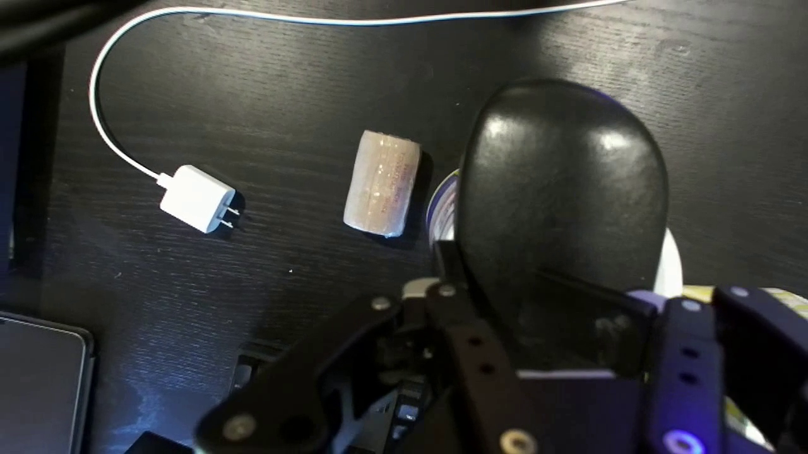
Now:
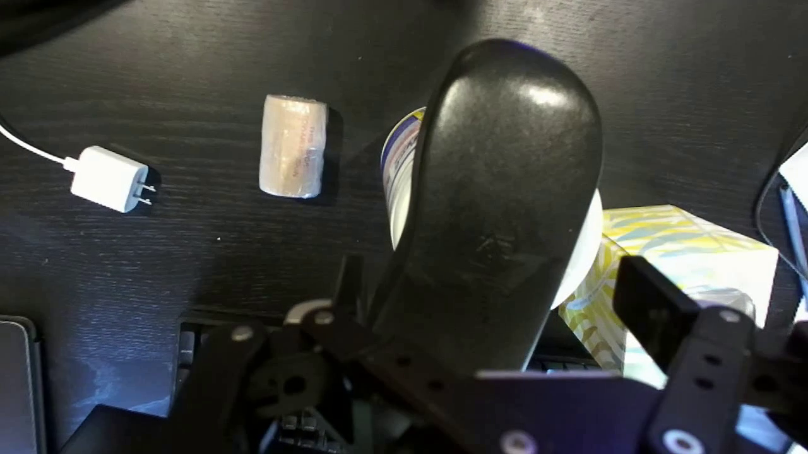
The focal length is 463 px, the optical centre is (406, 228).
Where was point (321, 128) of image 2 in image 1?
[414, 167]
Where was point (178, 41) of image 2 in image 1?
[285, 74]
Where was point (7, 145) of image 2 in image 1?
[108, 157]
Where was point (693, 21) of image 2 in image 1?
[807, 95]
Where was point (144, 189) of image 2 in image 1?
[228, 212]
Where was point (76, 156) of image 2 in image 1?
[170, 173]
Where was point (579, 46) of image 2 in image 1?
[683, 111]
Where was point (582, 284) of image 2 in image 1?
hidden
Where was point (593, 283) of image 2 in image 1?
hidden
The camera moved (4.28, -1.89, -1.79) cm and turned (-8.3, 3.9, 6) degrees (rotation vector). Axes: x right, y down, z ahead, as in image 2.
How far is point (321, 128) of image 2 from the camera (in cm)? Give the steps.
In image 1: (414, 167)
Lens distortion: small
Corrected for the turn = (414, 167) rotated by (8.3, -3.9, -6) degrees = (372, 98)
Disparity in x = 372 - 321 = 51 px
Pixels from centre = 372 - 406 = -34 px
Depth = (focal length * move right - pixels from centre * move ahead) / disparity = (463 * 4.28 - (-34) * (-1.79)) / 51 = (1981.64 - 60.86) / 51 = 1920.78 / 51 = 37.7 cm
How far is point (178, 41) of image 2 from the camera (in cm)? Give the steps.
In image 1: (285, 74)
Lens distortion: small
Corrected for the turn = (285, 74) rotated by (8.3, -3.9, -6) degrees = (222, 8)
Disparity in x = 222 - 178 = 44 px
Pixels from centre = 222 - 406 = -184 px
Depth = (focal length * move right - pixels from centre * move ahead) / disparity = (463 * 4.28 - (-184) * (-1.79)) / 44 = (1981.64 - 329.36) / 44 = 1652.28 / 44 = 37.6 cm
